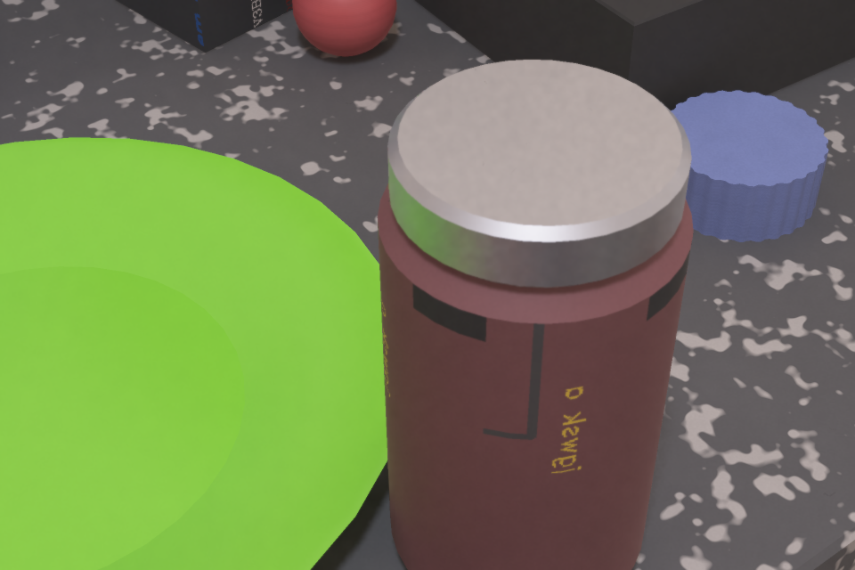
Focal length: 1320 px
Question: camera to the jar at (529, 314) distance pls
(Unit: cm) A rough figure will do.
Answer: The depth is 25 cm.

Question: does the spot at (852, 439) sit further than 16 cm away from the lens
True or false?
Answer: true

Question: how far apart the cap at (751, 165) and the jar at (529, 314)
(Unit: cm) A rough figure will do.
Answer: It's about 20 cm.

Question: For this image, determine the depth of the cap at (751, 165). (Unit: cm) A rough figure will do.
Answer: 42 cm.

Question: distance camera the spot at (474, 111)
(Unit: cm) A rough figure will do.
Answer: That's 27 cm.

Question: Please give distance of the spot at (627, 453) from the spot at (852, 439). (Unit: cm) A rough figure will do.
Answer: The distance is about 11 cm.

